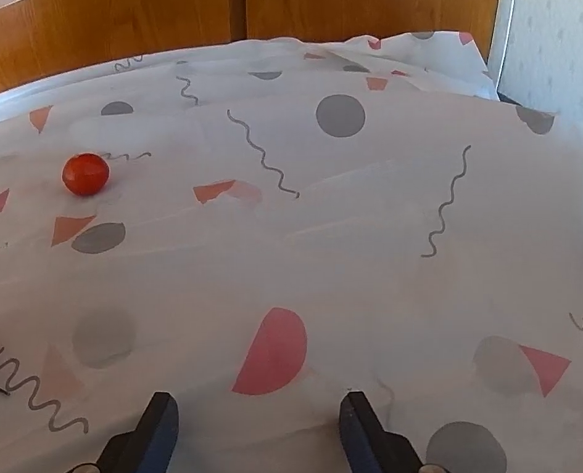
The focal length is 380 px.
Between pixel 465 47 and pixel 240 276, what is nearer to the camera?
pixel 240 276

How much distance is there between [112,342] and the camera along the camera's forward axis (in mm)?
133

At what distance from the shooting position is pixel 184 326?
14.1 centimetres

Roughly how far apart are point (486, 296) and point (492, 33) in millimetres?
535

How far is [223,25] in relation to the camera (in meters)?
0.40

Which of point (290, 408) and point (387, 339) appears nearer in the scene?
point (290, 408)

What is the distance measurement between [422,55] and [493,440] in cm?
39.5

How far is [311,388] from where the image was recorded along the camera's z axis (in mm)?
122

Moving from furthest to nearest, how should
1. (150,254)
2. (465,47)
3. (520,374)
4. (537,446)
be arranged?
(465,47)
(150,254)
(520,374)
(537,446)

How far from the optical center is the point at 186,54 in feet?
1.30

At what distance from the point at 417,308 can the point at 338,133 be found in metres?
0.13

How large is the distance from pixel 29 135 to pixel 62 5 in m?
0.19

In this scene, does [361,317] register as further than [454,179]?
No

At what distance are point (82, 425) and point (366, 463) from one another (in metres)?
0.10

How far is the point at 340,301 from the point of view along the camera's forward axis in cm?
15.3

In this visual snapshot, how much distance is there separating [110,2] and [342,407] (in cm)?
46.3

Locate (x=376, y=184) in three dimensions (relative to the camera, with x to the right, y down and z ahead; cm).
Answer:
(4.9, -3.1, 21.5)

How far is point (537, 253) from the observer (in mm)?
183

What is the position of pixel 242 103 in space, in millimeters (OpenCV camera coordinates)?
(-32, -92, 248)

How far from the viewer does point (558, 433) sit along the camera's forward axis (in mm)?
106

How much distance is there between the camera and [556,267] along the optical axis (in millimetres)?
176

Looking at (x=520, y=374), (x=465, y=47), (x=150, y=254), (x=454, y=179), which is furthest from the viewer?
(x=465, y=47)

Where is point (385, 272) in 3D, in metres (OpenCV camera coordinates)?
(0.043, 0.015, 0.168)
